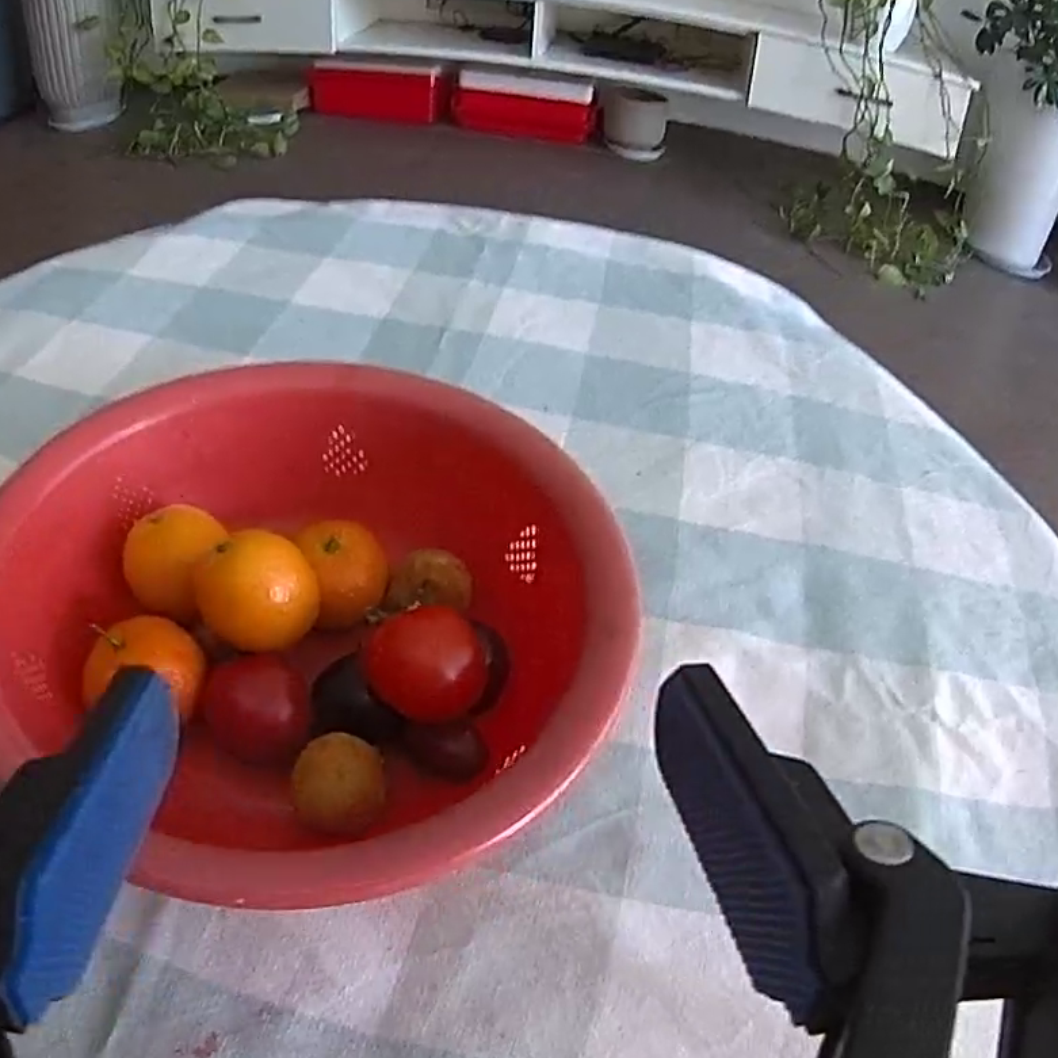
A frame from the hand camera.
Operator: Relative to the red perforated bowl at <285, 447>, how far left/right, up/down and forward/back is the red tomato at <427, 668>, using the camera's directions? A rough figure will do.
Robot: Right: 5 cm, down: 6 cm and back: 8 cm
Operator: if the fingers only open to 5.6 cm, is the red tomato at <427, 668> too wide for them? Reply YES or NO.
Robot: NO
